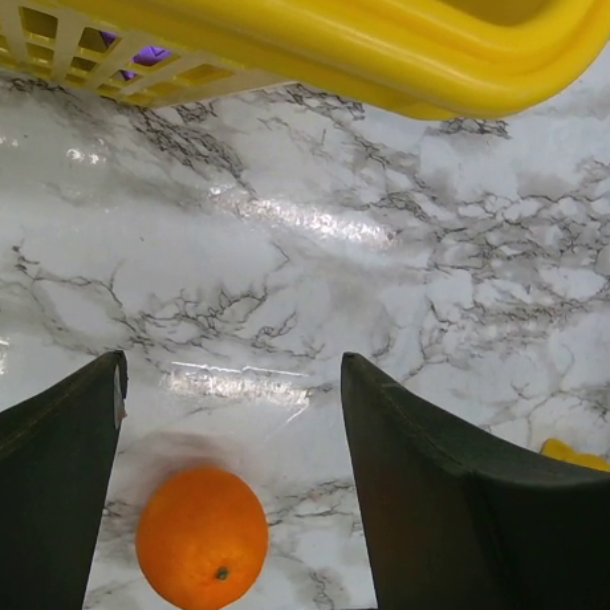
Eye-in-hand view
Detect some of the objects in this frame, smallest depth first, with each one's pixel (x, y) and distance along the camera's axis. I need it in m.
- purple object: [147, 56], 0.164 m
- orange fruit: [202, 539], 0.272 m

